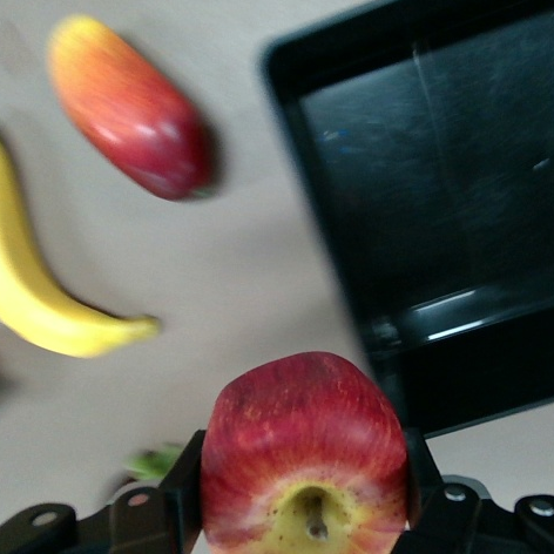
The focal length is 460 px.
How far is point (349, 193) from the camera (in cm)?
33.3
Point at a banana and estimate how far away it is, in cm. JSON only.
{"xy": [4, 269], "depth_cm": 31.4}
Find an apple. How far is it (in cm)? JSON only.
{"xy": [304, 453], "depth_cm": 13.0}
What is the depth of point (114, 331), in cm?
34.7
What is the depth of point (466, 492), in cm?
11.1
